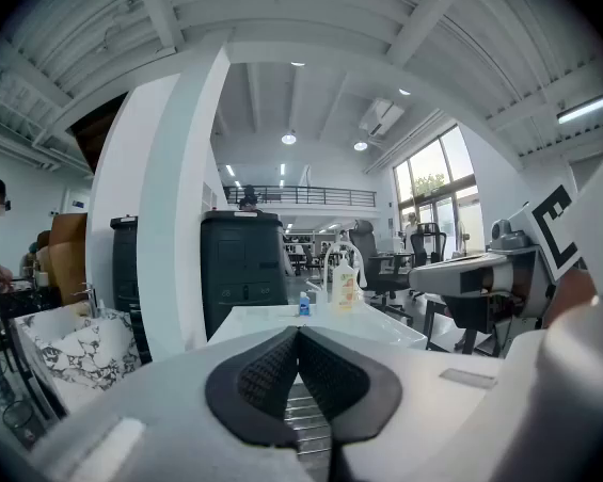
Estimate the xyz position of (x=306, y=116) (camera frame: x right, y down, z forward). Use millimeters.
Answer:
(217, -4248, 4779)

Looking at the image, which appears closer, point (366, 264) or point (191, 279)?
point (191, 279)

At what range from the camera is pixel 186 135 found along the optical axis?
56.9cm

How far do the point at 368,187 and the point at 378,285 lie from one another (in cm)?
598.4

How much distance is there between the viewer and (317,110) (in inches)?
177.90

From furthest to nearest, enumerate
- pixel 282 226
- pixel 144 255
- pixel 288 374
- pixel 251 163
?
pixel 251 163, pixel 282 226, pixel 144 255, pixel 288 374

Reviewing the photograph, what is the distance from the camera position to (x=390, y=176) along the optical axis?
20.470 ft

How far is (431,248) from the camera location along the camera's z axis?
2208 mm

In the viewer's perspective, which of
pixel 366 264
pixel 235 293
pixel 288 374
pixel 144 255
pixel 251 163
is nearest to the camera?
pixel 288 374

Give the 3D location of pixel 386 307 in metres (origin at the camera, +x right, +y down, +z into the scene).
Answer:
(1.028, 0.786, 1.718)

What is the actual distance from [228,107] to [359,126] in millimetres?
4356

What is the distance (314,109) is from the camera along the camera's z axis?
4463 mm

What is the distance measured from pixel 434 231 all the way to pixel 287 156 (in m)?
5.41

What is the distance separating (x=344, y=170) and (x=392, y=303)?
5676 mm

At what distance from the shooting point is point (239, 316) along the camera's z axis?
2.209 ft

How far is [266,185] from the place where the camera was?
605.5 centimetres

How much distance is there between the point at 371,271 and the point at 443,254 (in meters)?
1.28

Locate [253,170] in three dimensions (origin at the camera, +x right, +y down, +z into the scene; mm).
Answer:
(-1804, -2728, 5747)

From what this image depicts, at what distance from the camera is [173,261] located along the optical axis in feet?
1.76

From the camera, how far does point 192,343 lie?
58.8cm

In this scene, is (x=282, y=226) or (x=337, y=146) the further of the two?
(x=337, y=146)

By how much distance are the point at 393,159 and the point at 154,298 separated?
7.75 m

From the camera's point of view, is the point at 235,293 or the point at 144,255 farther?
the point at 235,293
